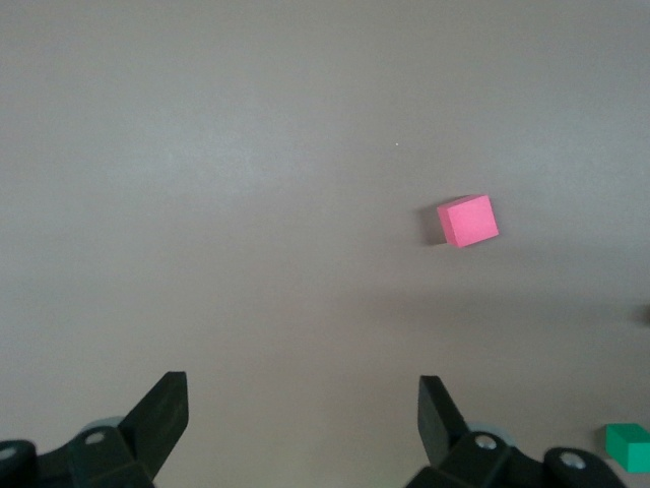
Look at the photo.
Operator: Let me know the depth of the spot at x=400, y=250. Reply in plain English.
Robot: Roughly 61.9 centimeters.
Operator: In this photo, does the spot at x=360, y=205 lie less than 90 centimeters from the point the shot was taken from? (Y/N)
Robot: Y.
Operator: Give me the depth of the spot at x=347, y=325. Reply in plain English.
Robot: Depth: 64.0 centimeters.
Operator: Report the depth value at the spot at x=181, y=73. Reply in plain English.
Robot: That's 59.4 centimeters.
Operator: Tell me the distance from the viewpoint to the spot at x=231, y=421. Reply in plain English.
Robot: I'd estimate 67.1 centimeters.
Operator: If I drew a straight line from the spot at x=400, y=250 to the spot at x=231, y=421, how long would it be? Reply in plain English.
Robot: About 40.9 centimeters.
Operator: is the spot at x=30, y=178 further away than 90 centimeters from cam
(Y/N)
Robot: N.
